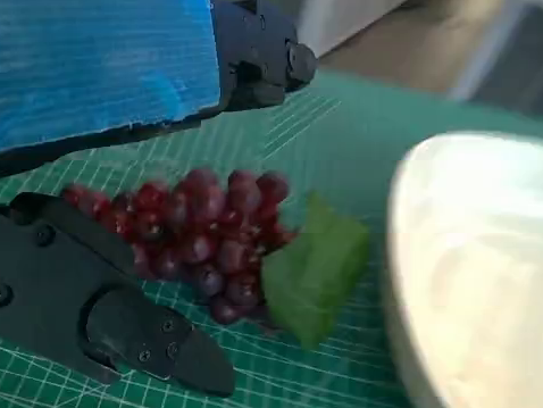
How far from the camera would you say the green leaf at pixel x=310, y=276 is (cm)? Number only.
21
